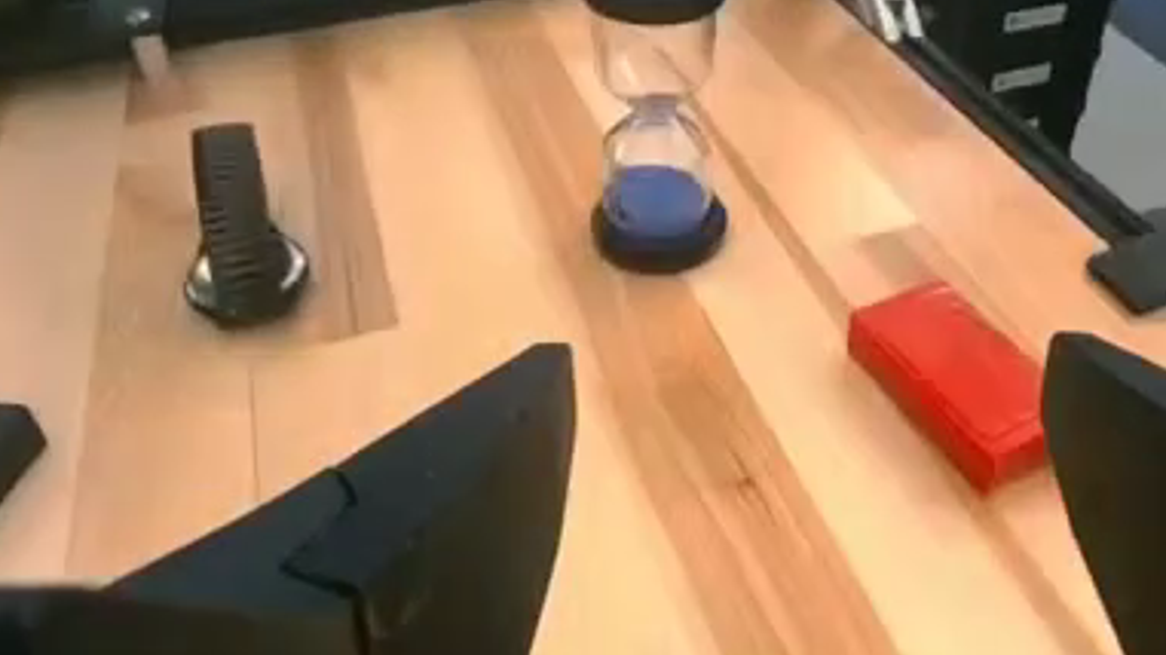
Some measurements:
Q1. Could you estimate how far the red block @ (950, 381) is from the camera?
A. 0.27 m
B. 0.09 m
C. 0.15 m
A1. A

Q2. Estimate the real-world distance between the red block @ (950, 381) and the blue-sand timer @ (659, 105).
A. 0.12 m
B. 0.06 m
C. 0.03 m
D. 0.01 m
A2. A

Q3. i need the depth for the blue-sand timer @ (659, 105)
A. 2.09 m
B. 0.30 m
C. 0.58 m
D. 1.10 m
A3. B

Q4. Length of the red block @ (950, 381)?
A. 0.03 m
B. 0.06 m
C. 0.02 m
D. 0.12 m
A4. B

